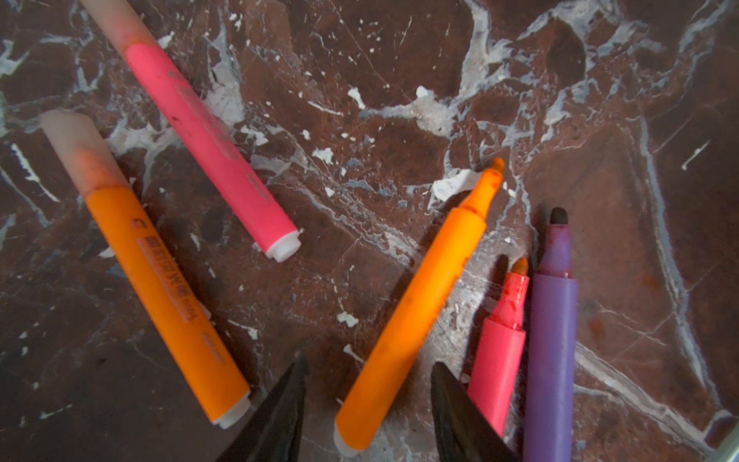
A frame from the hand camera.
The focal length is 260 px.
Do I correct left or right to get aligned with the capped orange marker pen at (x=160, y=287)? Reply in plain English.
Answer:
Left!
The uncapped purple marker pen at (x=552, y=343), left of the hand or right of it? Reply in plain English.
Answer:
Right, as far as I can tell.
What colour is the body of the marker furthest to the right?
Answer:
The marker's body is purple.
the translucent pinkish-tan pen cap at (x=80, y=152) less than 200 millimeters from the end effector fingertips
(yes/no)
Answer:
yes
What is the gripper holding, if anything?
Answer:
Nothing
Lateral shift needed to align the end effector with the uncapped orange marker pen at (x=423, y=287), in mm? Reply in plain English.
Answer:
It comes to 22 millimeters right.
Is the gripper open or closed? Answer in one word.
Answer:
Open
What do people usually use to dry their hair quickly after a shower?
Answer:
A hair dryer
